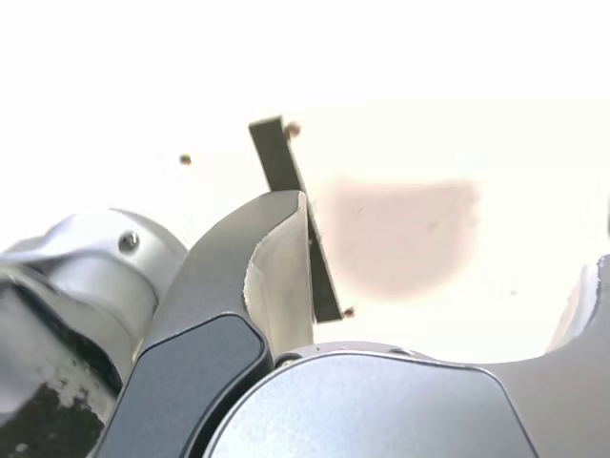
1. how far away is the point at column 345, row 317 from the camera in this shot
About 268 mm.
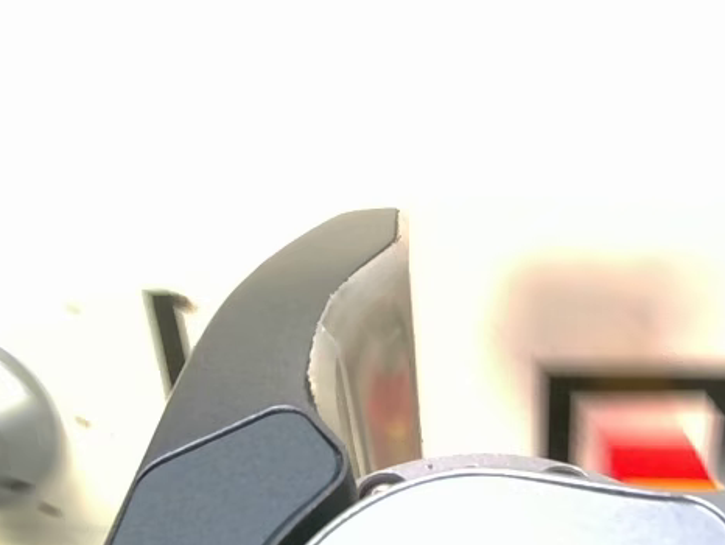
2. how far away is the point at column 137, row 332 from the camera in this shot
About 314 mm.
